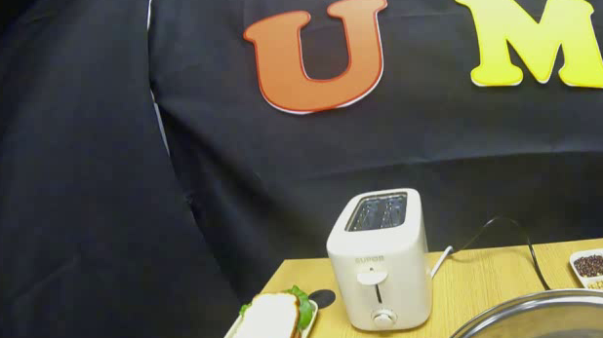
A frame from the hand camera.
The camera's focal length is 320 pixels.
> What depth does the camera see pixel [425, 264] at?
Pixel [425, 264] sits about 36.4cm away.
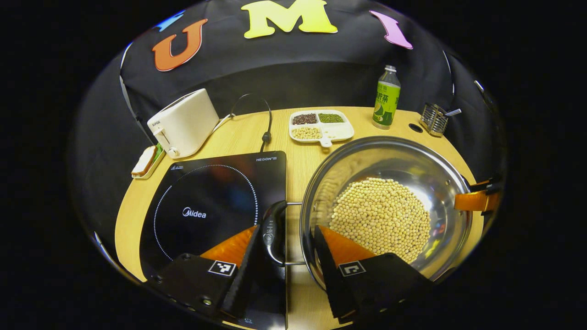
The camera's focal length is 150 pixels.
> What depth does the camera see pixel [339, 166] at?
Pixel [339, 166] sits about 17.8cm away.
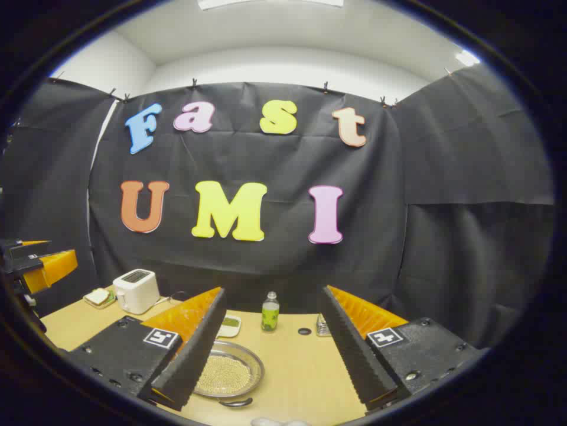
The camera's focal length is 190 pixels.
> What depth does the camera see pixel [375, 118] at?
Pixel [375, 118] sits about 95.3cm away.
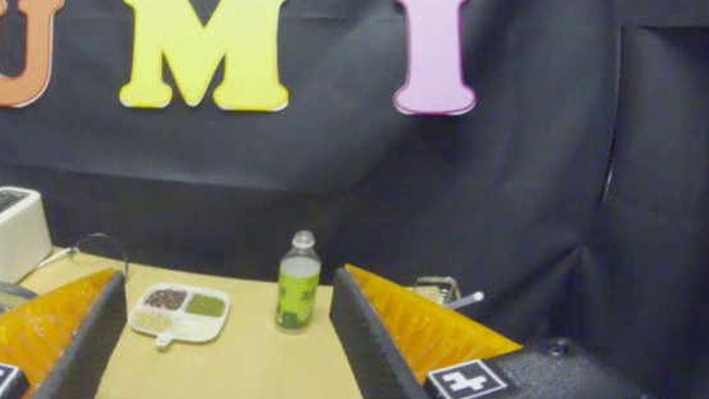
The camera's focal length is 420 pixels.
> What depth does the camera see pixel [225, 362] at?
Pixel [225, 362] sits about 56.6cm away.
